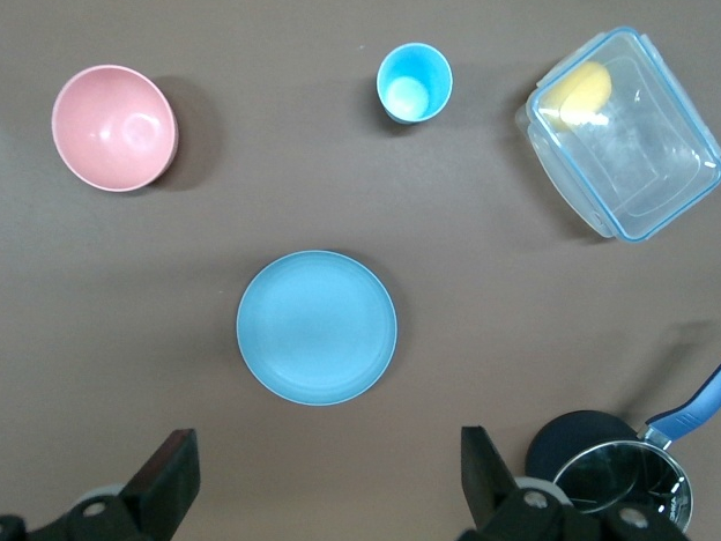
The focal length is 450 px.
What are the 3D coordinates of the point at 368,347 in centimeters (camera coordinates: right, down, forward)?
(1.0, 9.9, 57.9)

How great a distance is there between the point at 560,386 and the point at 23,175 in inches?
29.11

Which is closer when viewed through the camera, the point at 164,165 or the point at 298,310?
the point at 164,165

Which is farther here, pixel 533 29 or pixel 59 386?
pixel 59 386

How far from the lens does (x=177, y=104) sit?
538 mm

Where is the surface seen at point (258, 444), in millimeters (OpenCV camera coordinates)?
(-139, 238, 608)

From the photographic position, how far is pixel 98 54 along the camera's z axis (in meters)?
0.530

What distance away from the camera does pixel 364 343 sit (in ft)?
1.898

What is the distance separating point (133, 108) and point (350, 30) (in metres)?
0.272

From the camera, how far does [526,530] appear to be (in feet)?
0.305

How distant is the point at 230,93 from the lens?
0.535 m

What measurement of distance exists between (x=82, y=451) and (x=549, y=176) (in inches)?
28.07

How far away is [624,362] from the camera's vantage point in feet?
1.904

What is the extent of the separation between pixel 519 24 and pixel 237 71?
1.101 ft

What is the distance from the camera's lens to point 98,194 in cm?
55.7

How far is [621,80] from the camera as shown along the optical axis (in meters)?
0.472

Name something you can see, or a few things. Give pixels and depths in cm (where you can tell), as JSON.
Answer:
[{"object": "pink bowl", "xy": [113, 126], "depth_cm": 53.0}, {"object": "small blue cup", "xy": [414, 82], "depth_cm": 52.4}, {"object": "clear box", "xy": [623, 132]}, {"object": "black pot", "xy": [602, 465], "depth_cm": 52.9}, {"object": "blue plate", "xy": [318, 326], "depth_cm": 57.8}]

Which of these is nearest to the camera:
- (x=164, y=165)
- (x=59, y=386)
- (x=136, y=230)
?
(x=164, y=165)
